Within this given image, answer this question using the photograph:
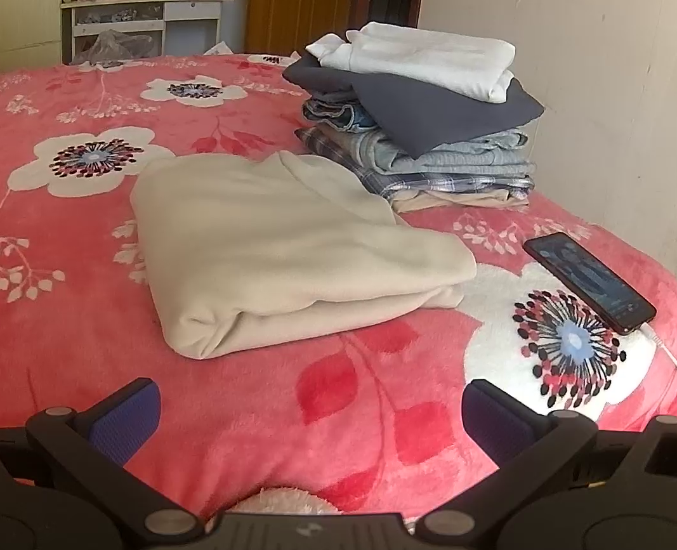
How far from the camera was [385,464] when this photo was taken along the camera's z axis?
282mm

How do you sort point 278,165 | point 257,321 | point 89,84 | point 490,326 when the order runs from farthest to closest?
point 89,84 → point 278,165 → point 490,326 → point 257,321

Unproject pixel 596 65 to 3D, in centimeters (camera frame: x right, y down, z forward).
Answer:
(77.0, -61.3, 115.3)

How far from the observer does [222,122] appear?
74.9 centimetres

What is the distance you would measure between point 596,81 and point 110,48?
72.82 inches

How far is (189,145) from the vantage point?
25.38 inches

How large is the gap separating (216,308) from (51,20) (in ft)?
7.28

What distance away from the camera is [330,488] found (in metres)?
0.26

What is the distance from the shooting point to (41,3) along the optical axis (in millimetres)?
1599

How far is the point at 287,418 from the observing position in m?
0.27

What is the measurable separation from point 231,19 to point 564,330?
93.08 inches

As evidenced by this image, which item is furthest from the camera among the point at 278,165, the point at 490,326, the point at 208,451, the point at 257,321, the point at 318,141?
the point at 318,141

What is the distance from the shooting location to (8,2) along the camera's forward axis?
151.2 centimetres

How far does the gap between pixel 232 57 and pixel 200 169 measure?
1.08 m

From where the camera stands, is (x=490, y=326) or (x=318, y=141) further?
(x=318, y=141)

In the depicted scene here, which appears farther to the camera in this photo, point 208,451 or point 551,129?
point 551,129

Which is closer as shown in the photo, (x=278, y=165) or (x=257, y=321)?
(x=257, y=321)

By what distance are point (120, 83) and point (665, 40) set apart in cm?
137.5

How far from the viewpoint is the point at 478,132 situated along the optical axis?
484 mm

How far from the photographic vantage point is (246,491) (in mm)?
243

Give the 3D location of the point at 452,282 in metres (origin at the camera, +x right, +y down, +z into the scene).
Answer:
(0.090, 0.006, 0.367)

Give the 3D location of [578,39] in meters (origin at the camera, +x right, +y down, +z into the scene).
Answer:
(0.745, -0.713, 1.184)

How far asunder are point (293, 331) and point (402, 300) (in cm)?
9.0
